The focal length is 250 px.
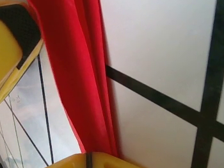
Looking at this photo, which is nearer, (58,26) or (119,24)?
(119,24)

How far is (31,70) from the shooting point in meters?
0.152

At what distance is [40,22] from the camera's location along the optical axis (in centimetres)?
9.4

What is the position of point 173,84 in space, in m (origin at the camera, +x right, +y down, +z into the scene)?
(0.014, 0.000, 0.061)

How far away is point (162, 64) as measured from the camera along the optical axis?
0.062m

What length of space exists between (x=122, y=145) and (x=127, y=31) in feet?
0.132

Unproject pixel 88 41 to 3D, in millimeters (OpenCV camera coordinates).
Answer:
(-8, -14, 81)

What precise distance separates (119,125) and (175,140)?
2.4cm

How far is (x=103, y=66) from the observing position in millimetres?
81

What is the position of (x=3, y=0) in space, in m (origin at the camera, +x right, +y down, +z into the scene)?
(-0.057, -0.044, 0.125)

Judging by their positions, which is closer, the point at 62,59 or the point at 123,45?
the point at 123,45

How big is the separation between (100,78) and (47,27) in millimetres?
30

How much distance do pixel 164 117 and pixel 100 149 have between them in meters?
0.037

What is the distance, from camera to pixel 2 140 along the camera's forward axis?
0.378 m

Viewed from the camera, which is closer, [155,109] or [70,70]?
[155,109]

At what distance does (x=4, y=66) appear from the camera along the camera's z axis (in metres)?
0.082

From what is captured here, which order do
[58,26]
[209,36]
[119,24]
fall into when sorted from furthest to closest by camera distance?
[58,26]
[119,24]
[209,36]

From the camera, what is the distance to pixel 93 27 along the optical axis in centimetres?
7.9

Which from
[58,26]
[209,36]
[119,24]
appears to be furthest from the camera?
[58,26]

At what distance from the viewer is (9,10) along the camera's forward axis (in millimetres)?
92

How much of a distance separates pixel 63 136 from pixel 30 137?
3.25 inches

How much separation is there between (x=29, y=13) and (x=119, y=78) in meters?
0.056

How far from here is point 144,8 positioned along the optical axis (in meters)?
0.061
